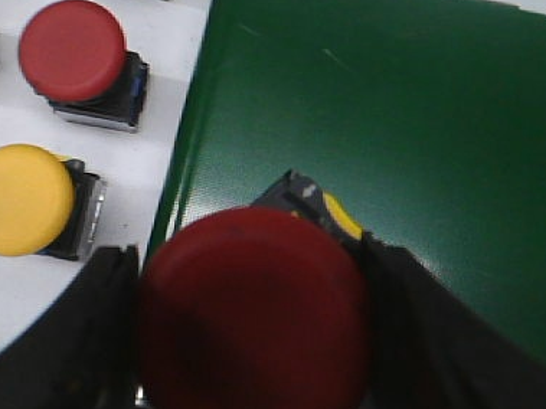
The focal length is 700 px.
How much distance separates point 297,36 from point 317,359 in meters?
0.166

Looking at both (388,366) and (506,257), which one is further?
(506,257)

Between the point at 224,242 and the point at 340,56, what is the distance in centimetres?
15.8

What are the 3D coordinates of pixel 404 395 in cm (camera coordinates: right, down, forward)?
(1.8, 2.6, 10.1)

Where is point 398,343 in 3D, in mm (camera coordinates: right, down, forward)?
(18, 20, 104)

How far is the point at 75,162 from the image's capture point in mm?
274

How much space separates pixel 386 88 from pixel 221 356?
164 mm

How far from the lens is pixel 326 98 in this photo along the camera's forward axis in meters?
0.251

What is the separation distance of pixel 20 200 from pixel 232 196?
0.234 feet

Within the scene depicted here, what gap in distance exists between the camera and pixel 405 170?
250 mm

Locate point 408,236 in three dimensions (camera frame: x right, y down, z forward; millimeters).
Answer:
(46, 11, 247)

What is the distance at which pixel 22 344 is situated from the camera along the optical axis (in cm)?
8.8

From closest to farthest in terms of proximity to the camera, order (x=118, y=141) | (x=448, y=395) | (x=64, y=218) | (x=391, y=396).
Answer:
(x=448, y=395) < (x=391, y=396) < (x=64, y=218) < (x=118, y=141)

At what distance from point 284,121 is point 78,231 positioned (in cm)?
9.5

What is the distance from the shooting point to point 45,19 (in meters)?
0.243

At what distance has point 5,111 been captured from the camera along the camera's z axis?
0.313m

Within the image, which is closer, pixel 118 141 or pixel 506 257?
pixel 506 257

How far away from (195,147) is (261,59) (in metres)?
0.040

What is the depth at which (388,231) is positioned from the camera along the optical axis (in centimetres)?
24.7

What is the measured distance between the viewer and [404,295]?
104 mm

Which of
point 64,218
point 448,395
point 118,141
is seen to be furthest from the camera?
point 118,141

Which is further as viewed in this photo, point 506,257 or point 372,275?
point 506,257

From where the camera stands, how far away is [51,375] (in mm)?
79
